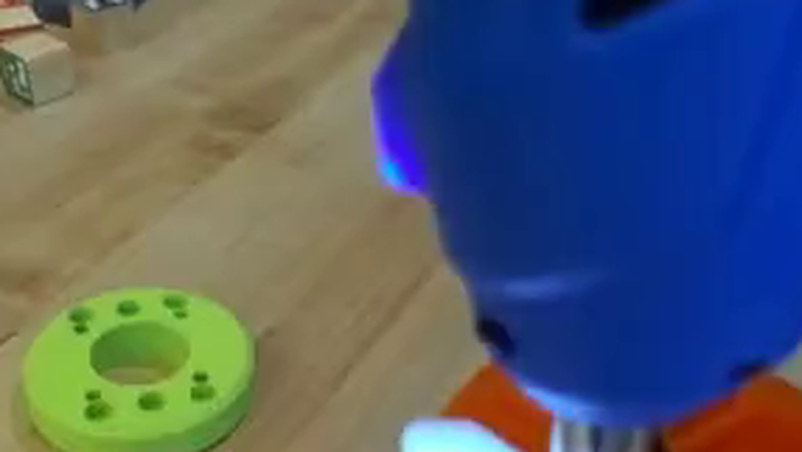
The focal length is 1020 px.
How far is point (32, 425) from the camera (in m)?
0.390
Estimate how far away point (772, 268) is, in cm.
11.3
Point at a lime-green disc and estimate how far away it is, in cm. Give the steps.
Position in the image: (136, 369)
Endpoints: (23, 379), (250, 379)
Span in pixels = 250 − 23 = 227 px
Actual span ≈ 8.5 cm
Depth = focal length × actual span ÷ span in pixels = 1020 × 8.5 ÷ 227 = 38.2 cm
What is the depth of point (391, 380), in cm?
42.3
